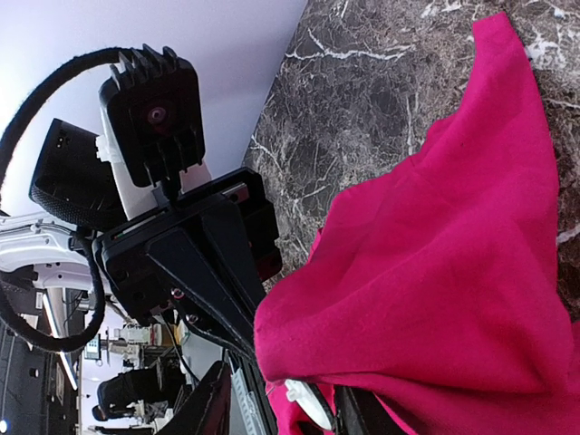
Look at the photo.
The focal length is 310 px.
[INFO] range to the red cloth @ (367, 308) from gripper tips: 3.6 cm
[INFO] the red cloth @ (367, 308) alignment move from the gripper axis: 2.6 cm right, 2.3 cm up
